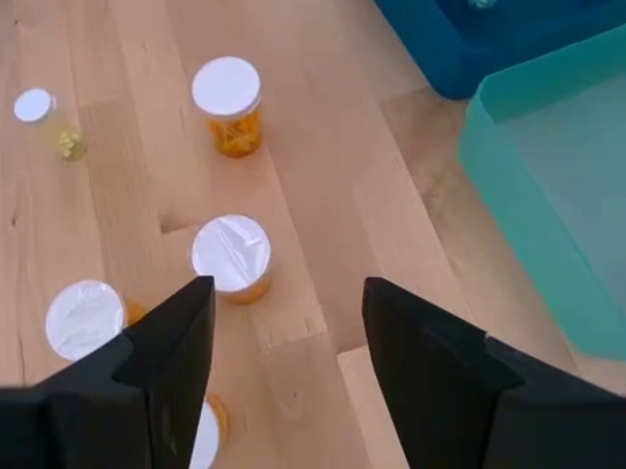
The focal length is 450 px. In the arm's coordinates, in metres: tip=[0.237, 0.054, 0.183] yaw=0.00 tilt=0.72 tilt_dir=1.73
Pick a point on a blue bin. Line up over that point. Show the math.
Blue bin: at (551, 11)
Where the gripper would land: (309, 355)
Gap right in the picture: about 0.209 m
Gap up in the picture: about 0.270 m
Picture right, in the arm's axes = (cos(yaw), sin(yaw)) = (cos(0.00), sin(0.00)) = (1.000, 0.000)
Picture up, in the arm's axes = (-sin(yaw), cos(yaw)) = (0.000, 1.000)
Move = gap right * picture right + gap up * picture up = 0.209 * (1.000, 0.000) + 0.270 * (0.000, 1.000) = (0.209, 0.270) m
Target = tip + move = (0.237, 0.054) + (0.209, 0.270) = (0.446, 0.324) m
Length of the move = sqrt(0.209^2 + 0.270^2) = 0.341 m
Lined up already (within 0.02 m)? 0.341 >= 0.02, so no
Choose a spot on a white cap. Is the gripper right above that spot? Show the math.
White cap: at (86, 311)
Where the gripper would land: (309, 355)
Gap right in the picture: about -0.121 m
Gap up in the picture: about 0.020 m
Picture right, in the arm's axes = (cos(yaw), sin(yaw)) = (cos(0.00), sin(0.00)) = (1.000, 0.000)
Picture up, in the arm's axes = (-sin(yaw), cos(yaw)) = (0.000, 1.000)
Move = gap right * picture right + gap up * picture up = -0.121 * (1.000, 0.000) + 0.020 * (0.000, 1.000) = (-0.121, 0.020) m
Target = tip + move = (0.237, 0.054) + (-0.121, 0.020) = (0.116, 0.074) m
Length of the move = sqrt((-0.121)^2 + 0.020^2) = 0.123 m
Lined up (within 0.02 m)? 0.123 >= 0.02, so no
